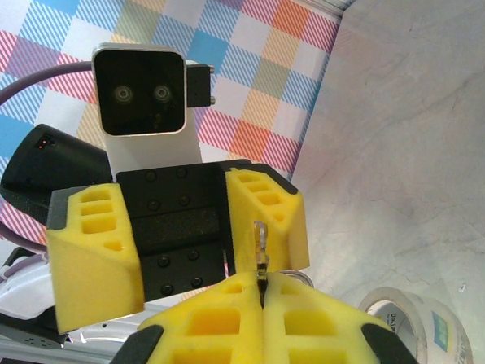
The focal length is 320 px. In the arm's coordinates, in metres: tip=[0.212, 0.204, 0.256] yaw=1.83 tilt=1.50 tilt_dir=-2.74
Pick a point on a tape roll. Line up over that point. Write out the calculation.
Tape roll: at (426, 325)
Spot straight below the gripper: right of the picture
Offset right in the picture ~ -0.104 m
Offset up in the picture ~ 0.088 m
Picture right, in the arm's axes = (cos(yaw), sin(yaw)) = (cos(1.83), sin(1.83)) = (-0.256, 0.967)
Picture up, in the arm's axes = (-sin(yaw), cos(yaw)) = (-0.967, -0.256)
Move = offset right * picture right + offset up * picture up = -0.104 * (-0.256, 0.967) + 0.088 * (-0.967, -0.256) = (-0.058, -0.123) m
Target = tip + move = (0.212, 0.204) + (-0.058, -0.123) = (0.154, 0.081) m
Length of the move = sqrt((-0.058)**2 + (-0.123)**2) = 0.136 m
Lined up before moving (within 0.02 m)? 0.136 >= 0.02, so no
